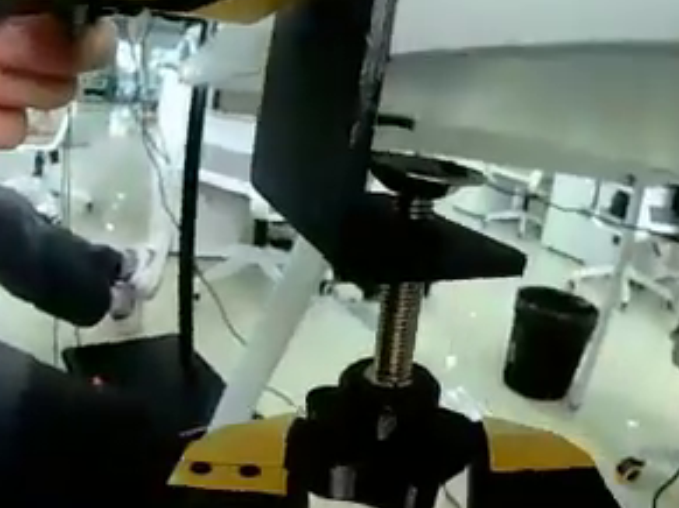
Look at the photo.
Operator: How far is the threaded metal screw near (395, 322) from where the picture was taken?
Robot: 0.09 metres.
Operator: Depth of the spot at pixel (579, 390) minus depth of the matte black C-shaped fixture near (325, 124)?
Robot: 1.21 metres.
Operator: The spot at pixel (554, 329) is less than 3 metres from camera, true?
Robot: Yes.
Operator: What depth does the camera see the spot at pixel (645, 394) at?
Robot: 1.32 metres.
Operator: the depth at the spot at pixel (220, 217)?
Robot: 1.72 metres.
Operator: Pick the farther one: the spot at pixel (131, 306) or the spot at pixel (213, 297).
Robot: The spot at pixel (213, 297).
